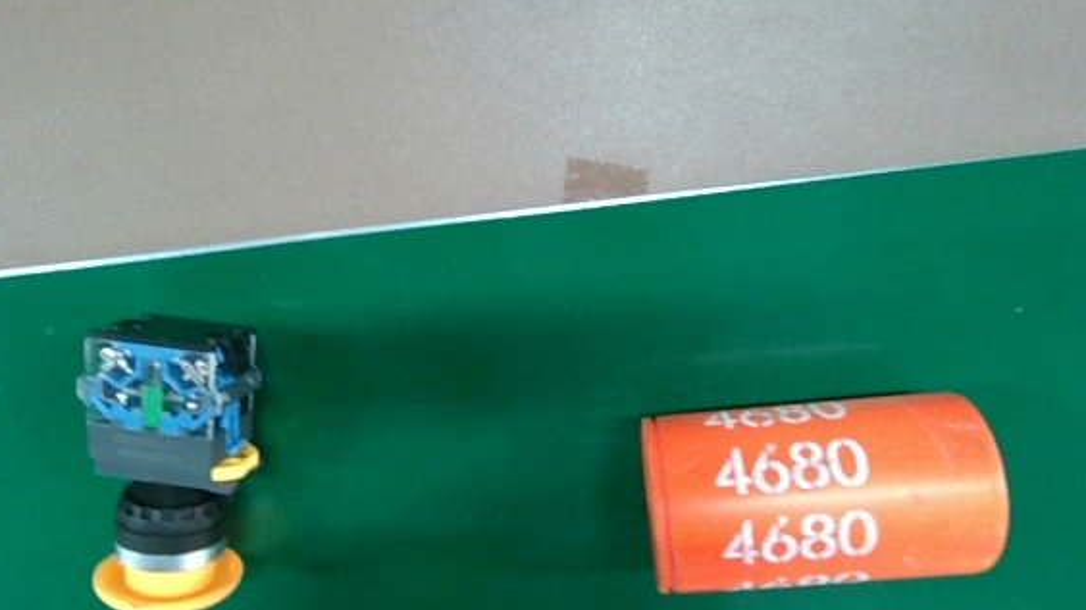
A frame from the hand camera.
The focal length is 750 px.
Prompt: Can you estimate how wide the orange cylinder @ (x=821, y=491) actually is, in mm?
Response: I'd put it at 44 millimetres.

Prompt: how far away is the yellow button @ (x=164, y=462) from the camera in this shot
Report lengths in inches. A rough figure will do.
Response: It's 8 inches away.

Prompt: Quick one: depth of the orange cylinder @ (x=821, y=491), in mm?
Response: The depth is 176 millimetres.

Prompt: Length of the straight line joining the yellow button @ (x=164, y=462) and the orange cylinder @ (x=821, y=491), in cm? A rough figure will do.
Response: approx 17 centimetres

